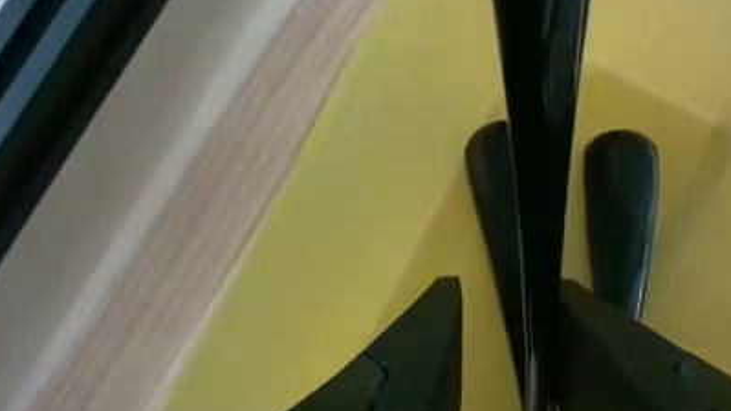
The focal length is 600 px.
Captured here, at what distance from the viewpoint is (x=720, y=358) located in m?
0.12

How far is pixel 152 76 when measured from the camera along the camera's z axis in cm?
15.9

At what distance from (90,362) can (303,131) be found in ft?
0.25

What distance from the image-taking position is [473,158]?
5.28 inches

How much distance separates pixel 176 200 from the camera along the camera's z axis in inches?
6.06

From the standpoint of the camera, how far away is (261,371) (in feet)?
0.48

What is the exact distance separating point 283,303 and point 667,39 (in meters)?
0.11

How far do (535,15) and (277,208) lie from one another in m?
0.09

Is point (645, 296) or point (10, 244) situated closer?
point (645, 296)

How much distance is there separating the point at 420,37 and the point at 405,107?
0.02m

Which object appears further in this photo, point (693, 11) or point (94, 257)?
point (94, 257)

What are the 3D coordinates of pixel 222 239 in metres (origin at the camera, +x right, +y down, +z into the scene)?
(-0.034, 0.008, 0.150)

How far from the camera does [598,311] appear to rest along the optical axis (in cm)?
8.6

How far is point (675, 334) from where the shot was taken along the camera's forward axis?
0.407 feet

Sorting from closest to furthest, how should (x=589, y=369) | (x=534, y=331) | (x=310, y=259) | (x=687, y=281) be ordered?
(x=589, y=369), (x=534, y=331), (x=687, y=281), (x=310, y=259)

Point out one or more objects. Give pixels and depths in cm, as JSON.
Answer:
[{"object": "black utensil", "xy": [530, 65], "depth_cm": 8.1}]

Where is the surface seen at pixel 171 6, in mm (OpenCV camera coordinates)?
(-49, -51, 159)

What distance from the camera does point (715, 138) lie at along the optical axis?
126 millimetres
